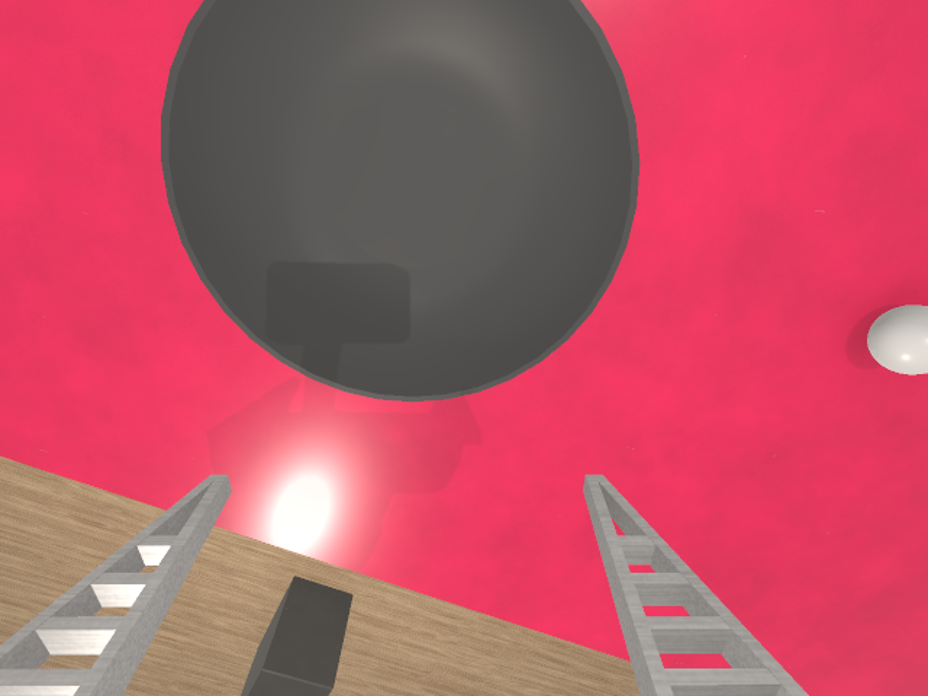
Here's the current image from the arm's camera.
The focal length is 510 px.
The bowl near <400, 183>, left or right of the fingertips, and how much?
Something like 2 centimeters left.
In the direction the fingers point, how far is the bowl near <400, 183> ahead of the jaws?
17 centimeters from the fingertips.
How far from the camera would you say point <273, 118> is?
The camera is 22 centimeters from point <273, 118>.
Would the gripper still be short of point <36, 350> after advancing 11 centimeters in the direction it points?
Yes
